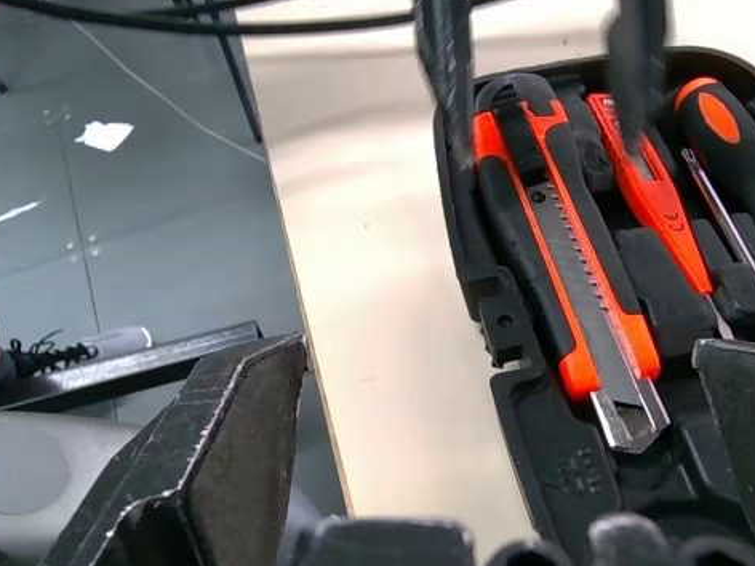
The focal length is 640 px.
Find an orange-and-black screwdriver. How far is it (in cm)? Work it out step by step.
Pixel: (552, 237)
Endpoints: (520, 283), (614, 247)
Size in pixels = sqrt((614 - 520)**2 + (283 - 247)**2) = 101 px
True size ~ 3.4 cm
Depth = focal length * true size / size in pixels = 640 * 3.4 / 101 = 21.5 cm
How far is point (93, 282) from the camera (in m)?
1.111
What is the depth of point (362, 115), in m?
0.290
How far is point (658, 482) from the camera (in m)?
0.175
